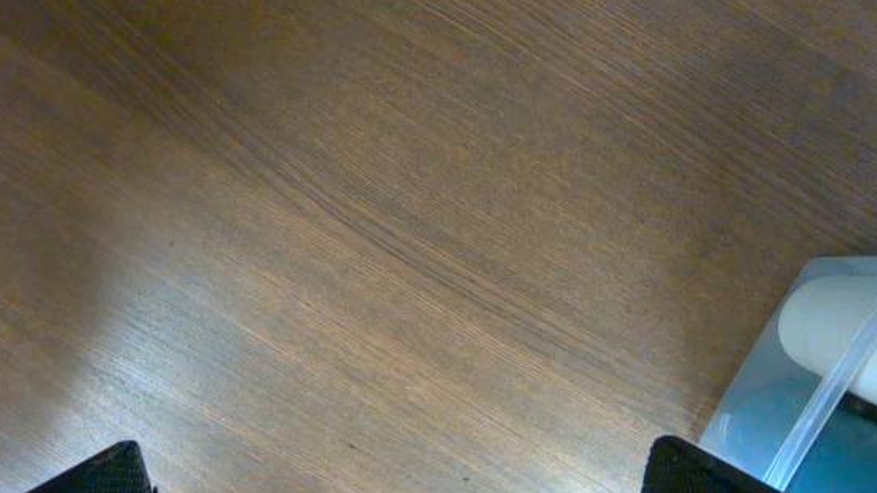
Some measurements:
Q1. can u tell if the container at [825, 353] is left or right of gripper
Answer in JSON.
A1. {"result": "right"}

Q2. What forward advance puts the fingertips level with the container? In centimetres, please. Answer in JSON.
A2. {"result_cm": 17}

